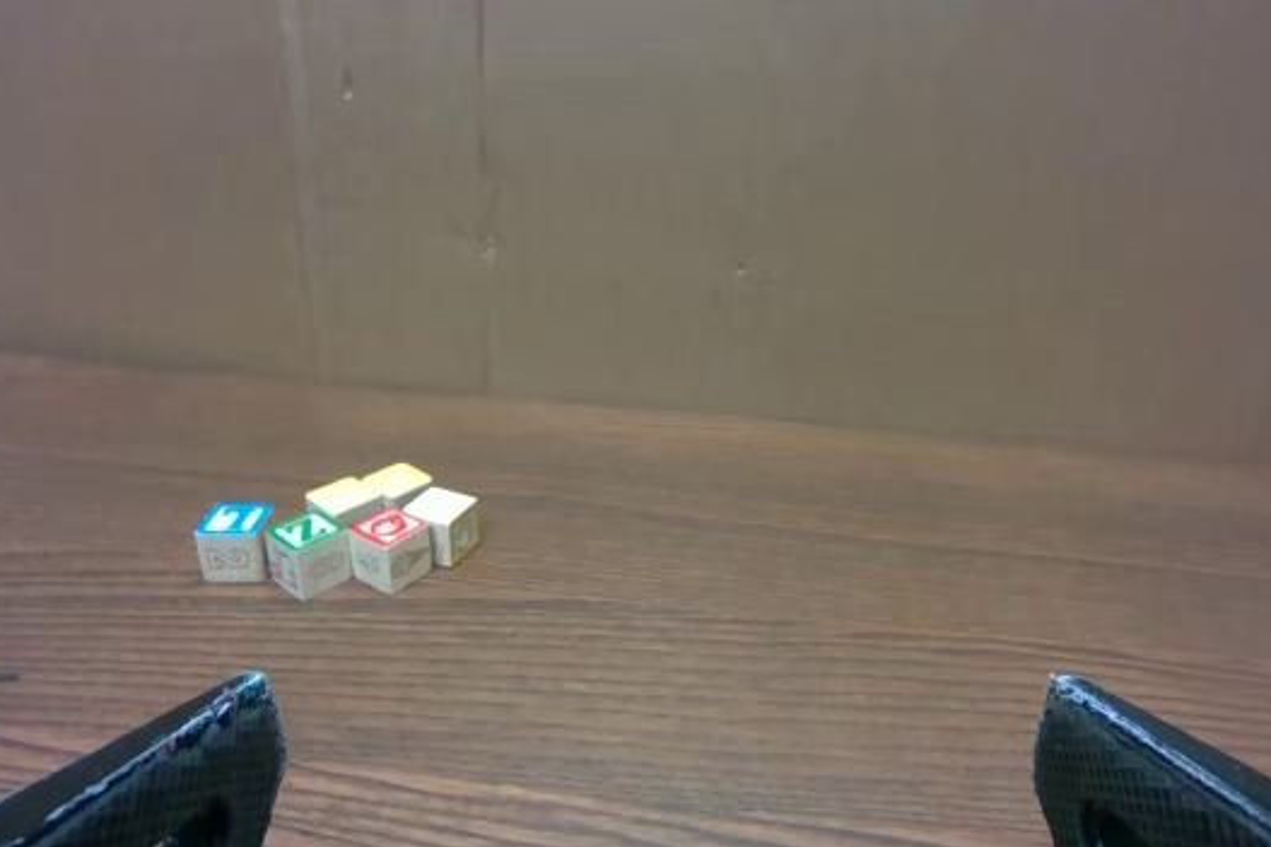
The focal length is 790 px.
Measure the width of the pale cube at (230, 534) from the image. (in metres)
Probably around 0.03 m.

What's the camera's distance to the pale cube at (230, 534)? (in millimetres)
Roughly 393 mm from the viewpoint.

